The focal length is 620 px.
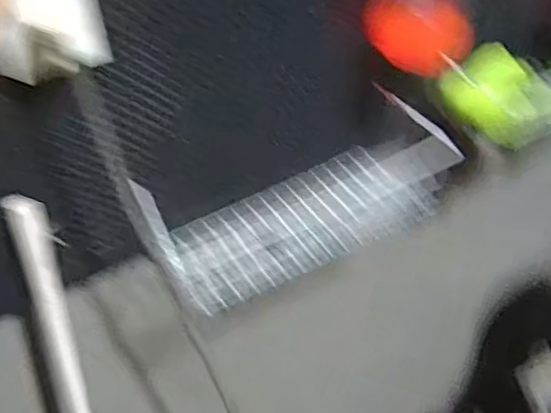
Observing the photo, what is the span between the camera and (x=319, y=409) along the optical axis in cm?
160.9

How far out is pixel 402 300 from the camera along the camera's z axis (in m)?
1.545

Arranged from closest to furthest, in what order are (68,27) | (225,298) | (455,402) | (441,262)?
1. (68,27)
2. (225,298)
3. (441,262)
4. (455,402)

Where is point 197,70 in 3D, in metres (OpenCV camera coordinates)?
(-0.094, -0.164, 0.743)

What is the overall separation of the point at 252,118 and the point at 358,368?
975 millimetres

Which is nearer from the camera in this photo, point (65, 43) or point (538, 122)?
point (65, 43)

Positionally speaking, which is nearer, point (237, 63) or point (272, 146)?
point (237, 63)

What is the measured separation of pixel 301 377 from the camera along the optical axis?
1573mm

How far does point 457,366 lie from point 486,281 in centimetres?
27.4

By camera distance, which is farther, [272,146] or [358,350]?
[358,350]

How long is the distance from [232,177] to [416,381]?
993 millimetres

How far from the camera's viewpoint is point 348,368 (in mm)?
1610

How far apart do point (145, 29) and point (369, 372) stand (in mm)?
1204

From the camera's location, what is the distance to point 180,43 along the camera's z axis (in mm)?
703

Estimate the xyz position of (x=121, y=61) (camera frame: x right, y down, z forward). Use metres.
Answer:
(-0.168, -0.159, 0.675)

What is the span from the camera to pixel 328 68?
2.668ft

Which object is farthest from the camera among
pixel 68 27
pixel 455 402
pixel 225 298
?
pixel 455 402

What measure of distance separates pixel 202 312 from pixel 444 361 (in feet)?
3.413

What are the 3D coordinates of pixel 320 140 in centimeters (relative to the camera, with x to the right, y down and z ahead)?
(6.6, -9.7, 90.5)

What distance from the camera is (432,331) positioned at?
1571 millimetres

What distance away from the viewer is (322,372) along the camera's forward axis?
5.216 ft

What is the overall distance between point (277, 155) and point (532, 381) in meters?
0.723

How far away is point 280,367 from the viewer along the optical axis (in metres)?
1.544
